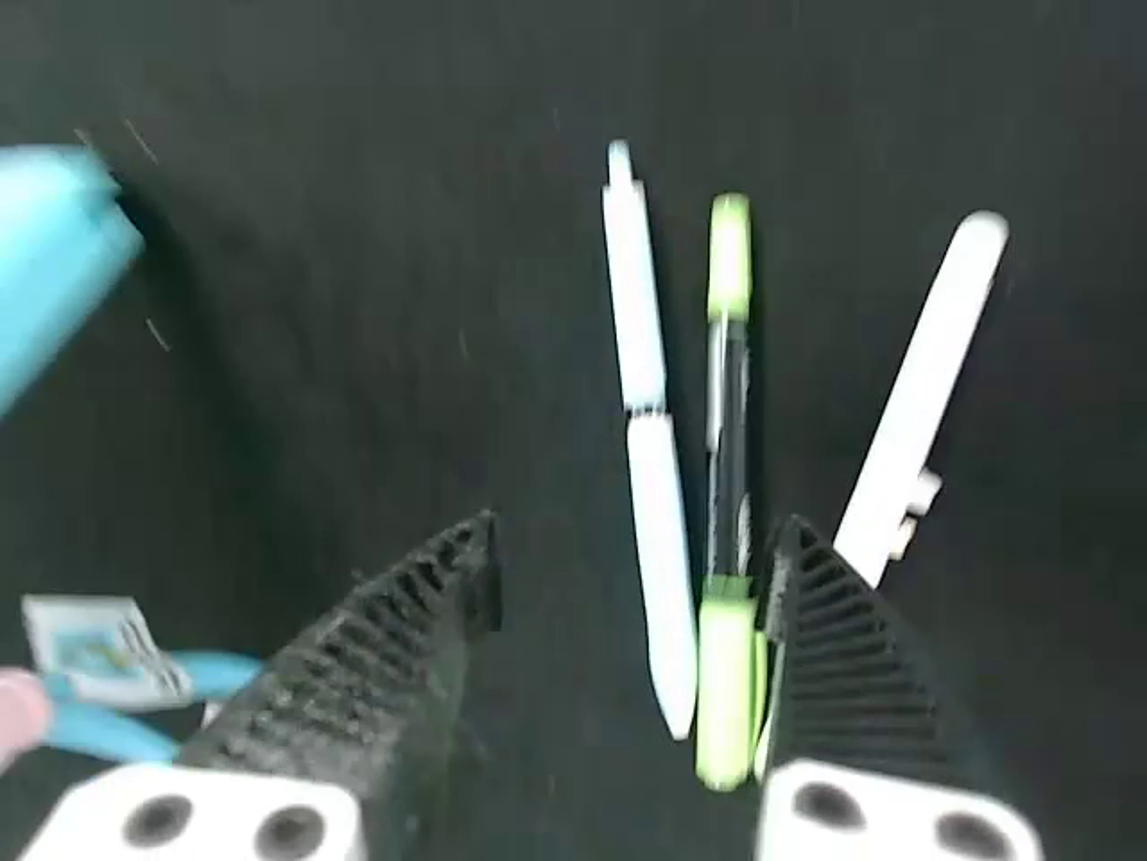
| length of the white-and-blue pen near (642, 449) (inches) | 6 |
| depth to the white pen near (914, 386) (inches) | 8 |
| the white-and-blue pen near (642, 449) depth (from camera) (inches) | 8 |
